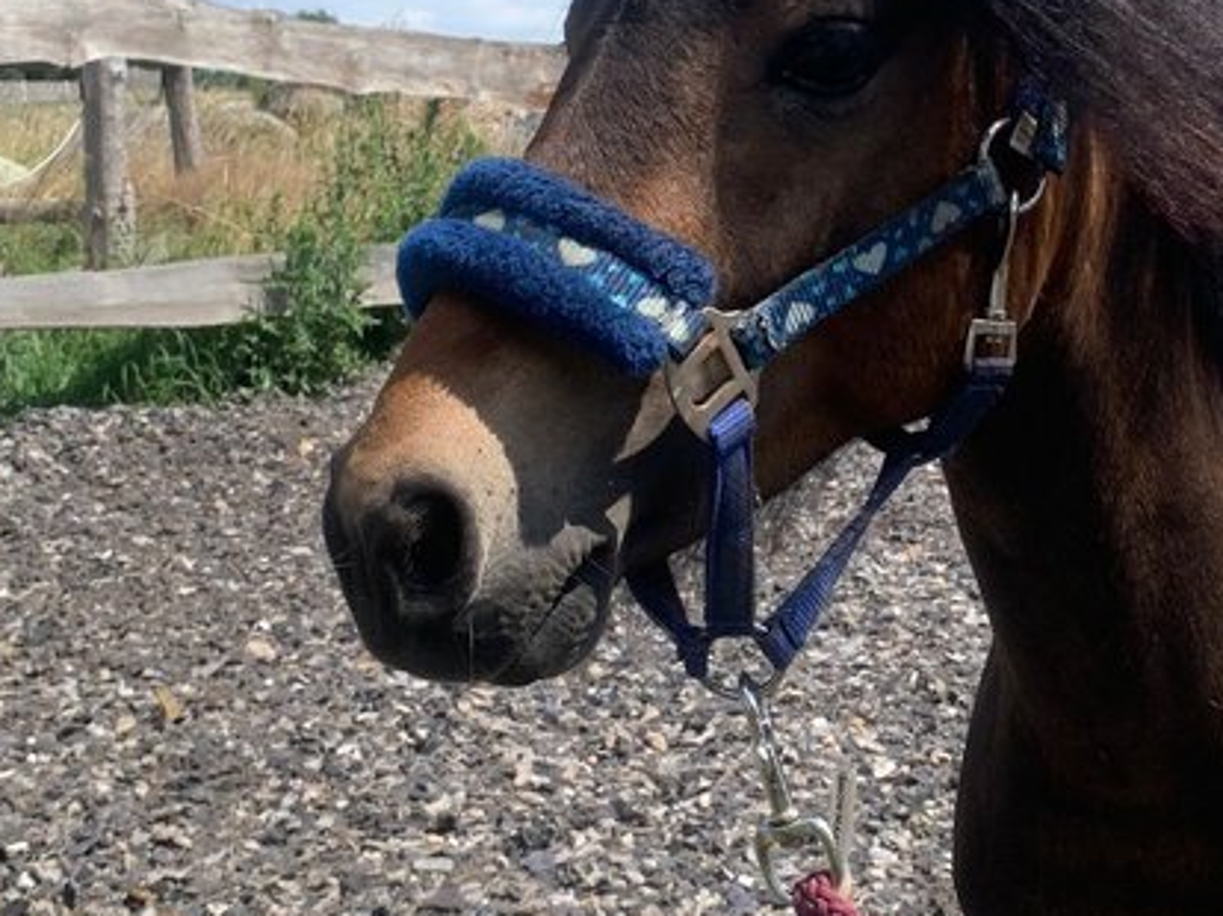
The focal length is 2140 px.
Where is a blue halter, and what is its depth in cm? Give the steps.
Location: (728, 350)
Edges: (409, 308), (1011, 359)
Size in the image = √((1011 − 409)² + (359 − 308)²) = 604 px
True size ≈ 25.3 cm
Depth = focal length × true size ÷ size in the image = 2140 × 25.3 ÷ 604 = 89.6 cm
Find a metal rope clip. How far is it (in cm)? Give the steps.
Location: (781, 819)
Edges: (740, 672), (843, 890)
Size in the image = √((843 − 740)² + (890 − 672)²) = 241 px
True size ≈ 10.7 cm
Depth = focal length × true size ÷ size in the image = 2140 × 10.7 ÷ 241 = 95.0 cm
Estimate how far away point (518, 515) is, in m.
0.880
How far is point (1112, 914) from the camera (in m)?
1.081
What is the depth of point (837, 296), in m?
0.921
